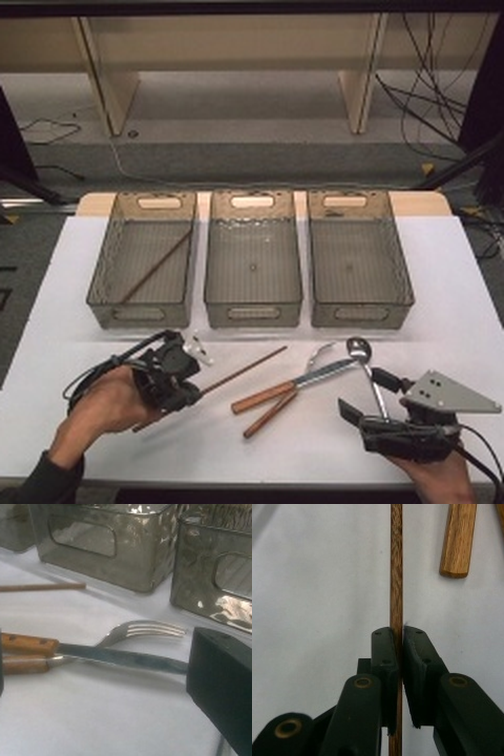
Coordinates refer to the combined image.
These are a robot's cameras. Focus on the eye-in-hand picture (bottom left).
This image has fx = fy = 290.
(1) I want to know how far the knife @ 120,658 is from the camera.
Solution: 0.197 m
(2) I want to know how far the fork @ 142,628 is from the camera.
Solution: 0.229 m
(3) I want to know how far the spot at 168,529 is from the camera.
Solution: 0.255 m
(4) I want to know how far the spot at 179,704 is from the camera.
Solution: 0.191 m
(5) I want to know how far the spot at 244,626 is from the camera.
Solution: 0.234 m
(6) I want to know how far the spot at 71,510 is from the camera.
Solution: 0.257 m
